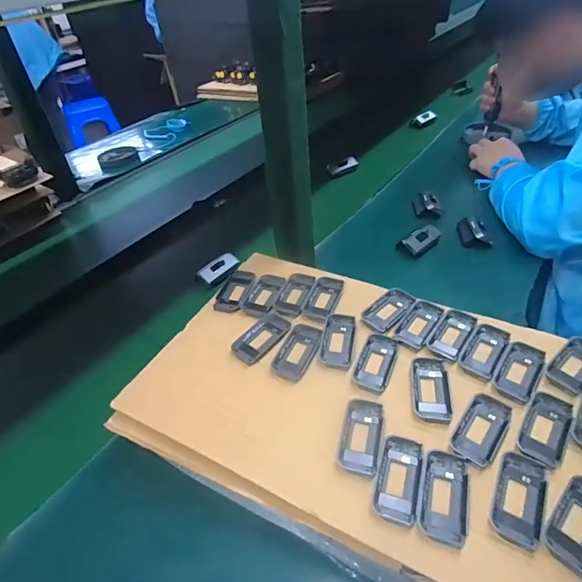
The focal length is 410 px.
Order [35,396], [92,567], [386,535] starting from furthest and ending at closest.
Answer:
[35,396]
[92,567]
[386,535]

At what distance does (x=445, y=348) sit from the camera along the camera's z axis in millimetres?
469

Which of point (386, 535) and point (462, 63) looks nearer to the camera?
point (386, 535)

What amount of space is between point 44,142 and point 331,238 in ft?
2.25

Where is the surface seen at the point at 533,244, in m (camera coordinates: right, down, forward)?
(0.390, -0.075, 0.661)

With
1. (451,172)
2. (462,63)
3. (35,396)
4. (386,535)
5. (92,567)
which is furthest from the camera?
(462,63)

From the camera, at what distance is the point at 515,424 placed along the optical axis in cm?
39.3

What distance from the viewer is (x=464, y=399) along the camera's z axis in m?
0.42

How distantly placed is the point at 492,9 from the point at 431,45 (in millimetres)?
1170

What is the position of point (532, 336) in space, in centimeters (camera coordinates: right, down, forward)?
(27.7, 5.2, 47.1)

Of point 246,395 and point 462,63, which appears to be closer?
point 246,395

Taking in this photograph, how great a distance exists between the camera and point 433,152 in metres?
0.98

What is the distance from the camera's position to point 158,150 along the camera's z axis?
1.21 m

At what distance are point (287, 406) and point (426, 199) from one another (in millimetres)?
548

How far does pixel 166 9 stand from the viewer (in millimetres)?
1817

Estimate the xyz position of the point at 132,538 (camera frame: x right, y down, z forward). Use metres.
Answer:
(-0.160, 0.250, 0.415)

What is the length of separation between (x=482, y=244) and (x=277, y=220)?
0.36 metres

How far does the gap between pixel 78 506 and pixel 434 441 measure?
36.8cm

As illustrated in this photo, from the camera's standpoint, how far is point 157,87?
96.97 inches

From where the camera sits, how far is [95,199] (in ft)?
3.41

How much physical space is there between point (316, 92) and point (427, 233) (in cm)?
97.2

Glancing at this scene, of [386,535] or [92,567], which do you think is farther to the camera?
[92,567]

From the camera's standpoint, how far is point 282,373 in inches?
17.90
